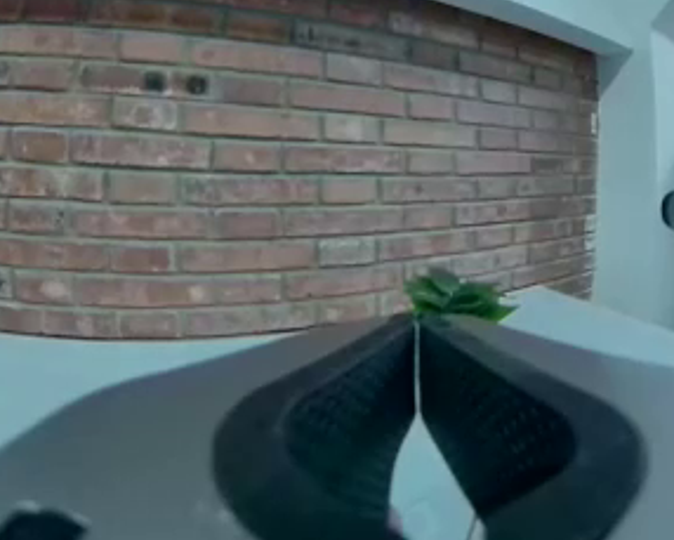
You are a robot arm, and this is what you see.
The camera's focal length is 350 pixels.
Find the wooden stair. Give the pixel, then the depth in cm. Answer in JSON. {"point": null, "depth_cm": null}
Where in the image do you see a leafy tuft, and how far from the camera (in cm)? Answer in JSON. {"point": [456, 298], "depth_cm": 48.1}
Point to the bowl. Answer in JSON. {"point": null}
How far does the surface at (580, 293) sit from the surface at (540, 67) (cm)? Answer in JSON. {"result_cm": 68.0}
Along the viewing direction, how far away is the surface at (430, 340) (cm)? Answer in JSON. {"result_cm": 10.9}
